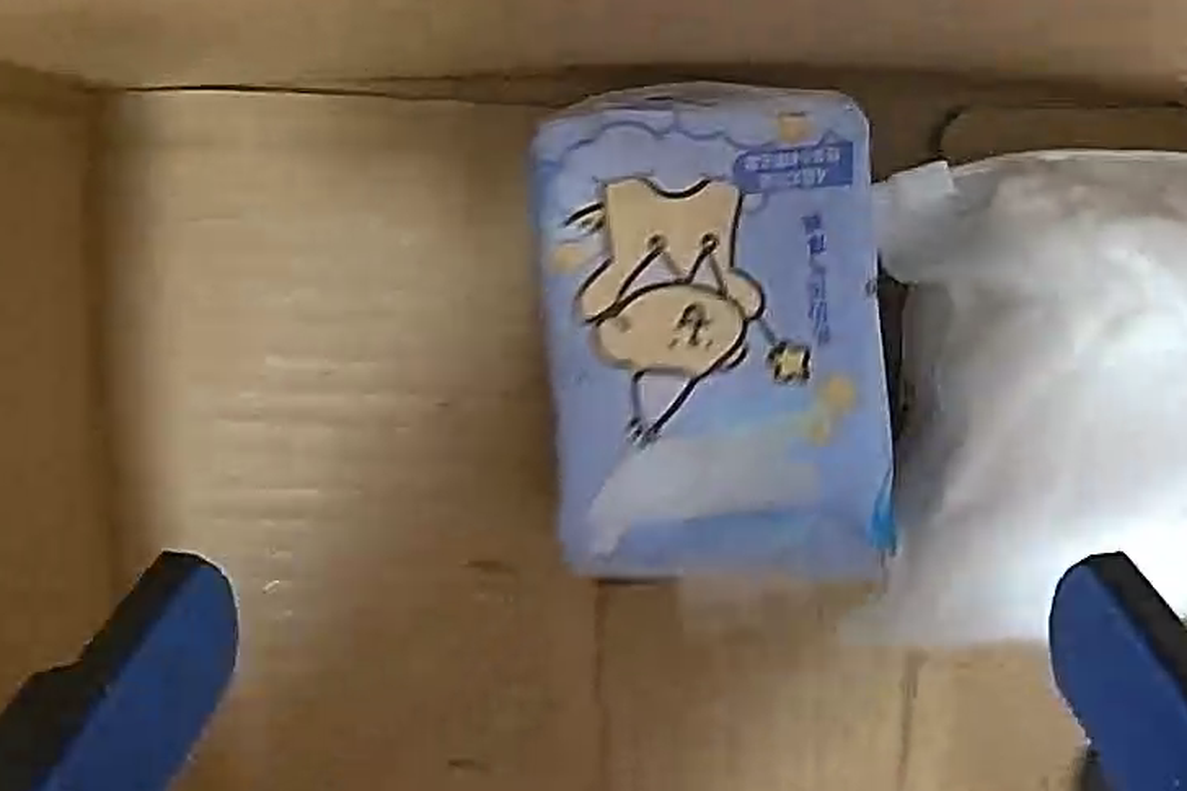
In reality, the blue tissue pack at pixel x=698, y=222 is 6cm wide.
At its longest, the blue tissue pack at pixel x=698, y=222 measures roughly 10cm.
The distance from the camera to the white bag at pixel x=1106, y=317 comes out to 18cm.
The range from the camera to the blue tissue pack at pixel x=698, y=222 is 19cm.
